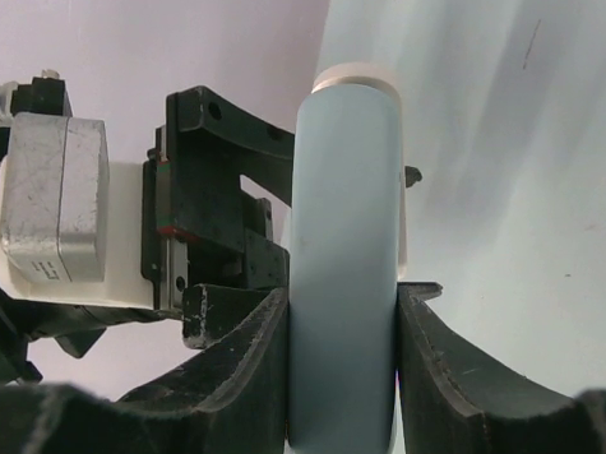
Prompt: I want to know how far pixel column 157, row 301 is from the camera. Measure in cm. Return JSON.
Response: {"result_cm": 19.5}

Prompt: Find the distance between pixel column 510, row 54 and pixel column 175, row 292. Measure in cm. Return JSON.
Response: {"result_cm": 22.0}

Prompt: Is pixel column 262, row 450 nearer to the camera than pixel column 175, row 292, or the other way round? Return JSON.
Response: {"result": "pixel column 262, row 450"}

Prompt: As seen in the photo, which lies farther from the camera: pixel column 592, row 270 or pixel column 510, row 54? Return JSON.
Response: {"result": "pixel column 510, row 54"}

